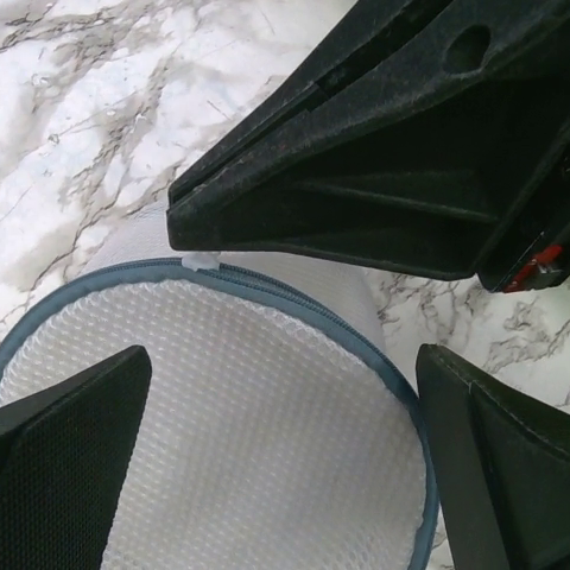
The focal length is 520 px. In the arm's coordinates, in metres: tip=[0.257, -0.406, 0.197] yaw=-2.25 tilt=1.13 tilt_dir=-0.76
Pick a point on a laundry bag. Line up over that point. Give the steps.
Laundry bag: at (263, 416)
Spot straight below the gripper: (282, 355)
Gap right in the picture ≈ -0.005 m
Gap up in the picture ≈ -0.017 m
Picture right, in the arm's axes = (cos(yaw), sin(yaw)) = (cos(-2.25), sin(-2.25)) = (-0.628, -0.778)
Picture up, in the arm's axes = (-sin(yaw), cos(yaw)) = (0.778, -0.628)
Move = gap right × picture right + gap up × picture up = -0.005 × (-0.628, -0.778) + (-0.017) × (0.778, -0.628) = (-0.010, 0.015) m
Target = tip + move = (0.257, -0.406) + (-0.010, 0.015) = (0.247, -0.391) m
Distance to move = √((-0.010)² + 0.015²) = 0.018 m
Lined up to begin with (within 0.02 m)? 0.018 < 0.02, so yes
